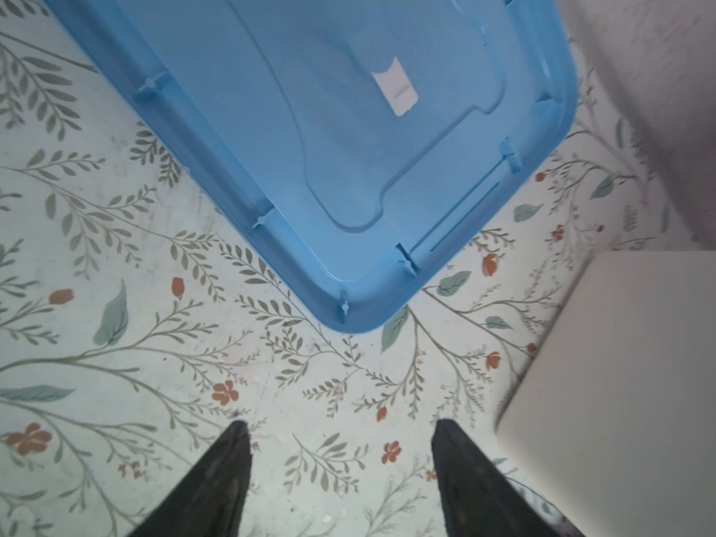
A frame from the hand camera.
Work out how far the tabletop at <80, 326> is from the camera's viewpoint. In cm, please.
14.5cm.

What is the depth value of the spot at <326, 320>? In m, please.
It's roughly 0.177m from the lens.

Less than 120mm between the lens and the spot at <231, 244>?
No

